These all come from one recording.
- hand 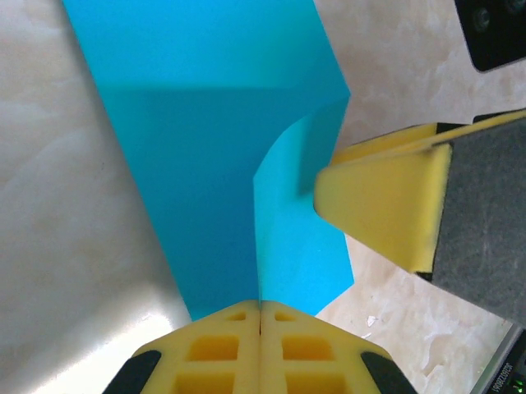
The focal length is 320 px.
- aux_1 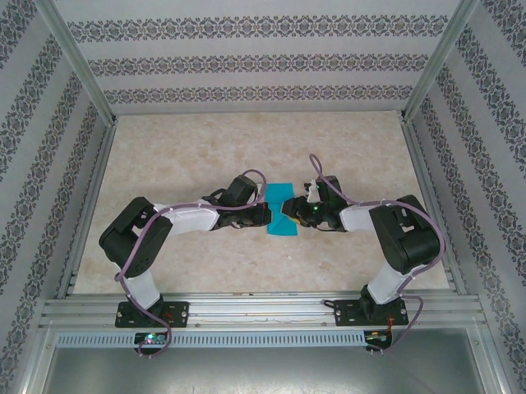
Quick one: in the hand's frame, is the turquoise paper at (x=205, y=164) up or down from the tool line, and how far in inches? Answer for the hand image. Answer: 1.3 inches up
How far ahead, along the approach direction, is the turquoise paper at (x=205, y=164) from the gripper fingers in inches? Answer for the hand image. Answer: 1.4 inches
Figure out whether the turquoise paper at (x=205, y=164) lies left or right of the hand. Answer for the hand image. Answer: Left
